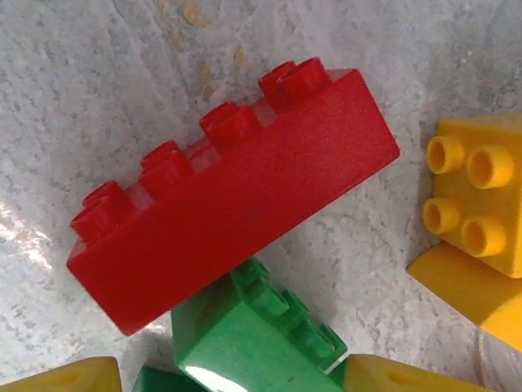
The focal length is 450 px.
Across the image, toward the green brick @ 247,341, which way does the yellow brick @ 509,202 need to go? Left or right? left
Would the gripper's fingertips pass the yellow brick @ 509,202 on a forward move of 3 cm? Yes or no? yes
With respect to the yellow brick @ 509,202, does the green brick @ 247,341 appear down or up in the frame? down
